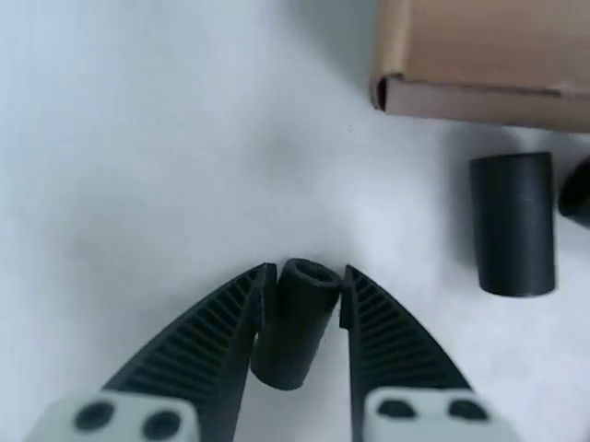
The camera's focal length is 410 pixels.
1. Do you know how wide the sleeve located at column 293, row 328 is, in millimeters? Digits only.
17
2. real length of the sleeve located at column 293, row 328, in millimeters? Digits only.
45
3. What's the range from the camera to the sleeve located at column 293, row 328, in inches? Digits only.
5.0
